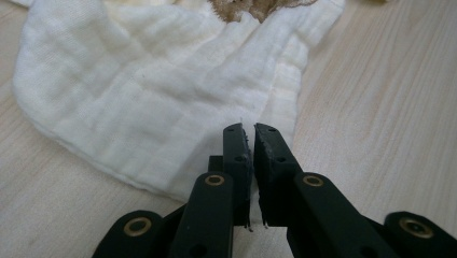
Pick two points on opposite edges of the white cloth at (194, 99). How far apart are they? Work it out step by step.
True size ≈ 12.3 cm
Edge pixels: (17, 99), (295, 99)
Apparent size = 295 − 17 = 278 px
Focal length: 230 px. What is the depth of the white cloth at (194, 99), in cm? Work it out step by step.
Distance = focal length × true size / apparent size = 230 × 12.3 / 278 = 10.2 cm
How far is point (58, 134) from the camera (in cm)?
9.0
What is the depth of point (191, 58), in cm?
10.9
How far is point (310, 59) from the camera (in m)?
0.140
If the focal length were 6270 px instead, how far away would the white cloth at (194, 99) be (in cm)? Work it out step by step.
Distance = focal length × true size / apparent size = 6270 × 12.3 / 278 = 277.4 cm
